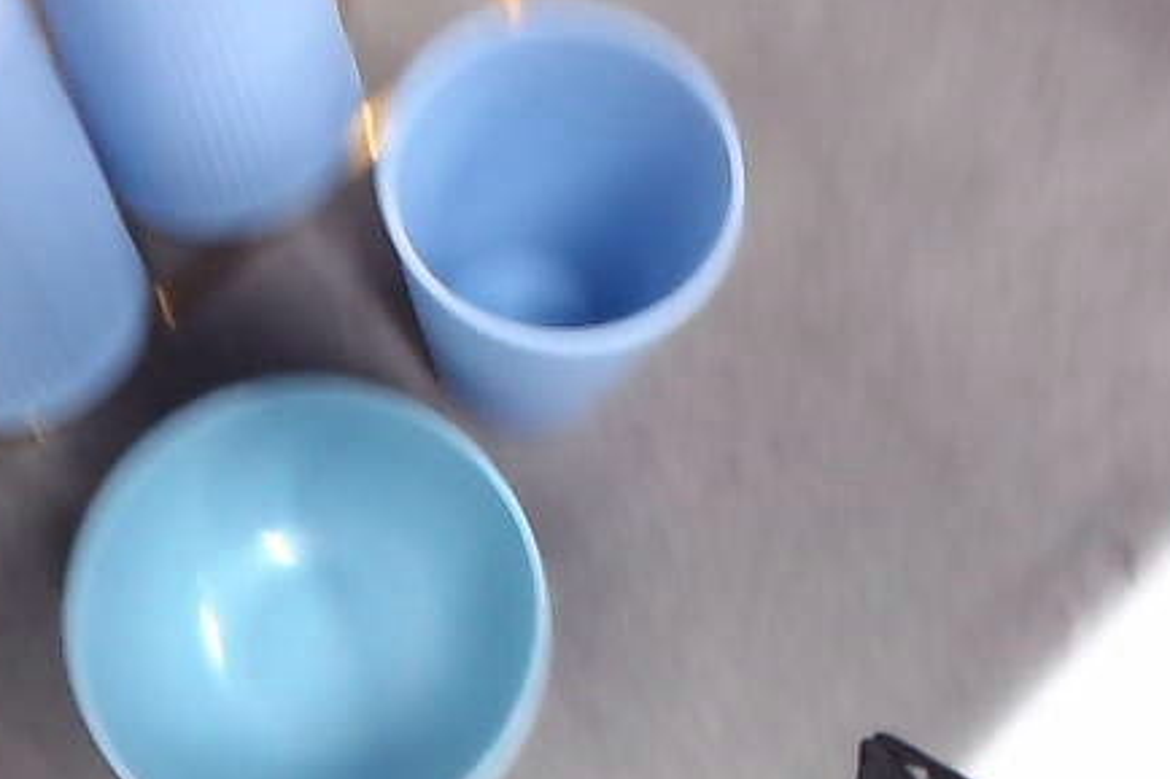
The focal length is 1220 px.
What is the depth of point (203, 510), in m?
0.341
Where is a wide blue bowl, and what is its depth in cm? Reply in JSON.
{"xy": [311, 626], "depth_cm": 35.8}
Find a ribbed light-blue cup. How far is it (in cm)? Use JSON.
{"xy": [190, 6], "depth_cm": 28.3}
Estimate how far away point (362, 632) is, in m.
0.355
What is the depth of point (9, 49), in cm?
25.5
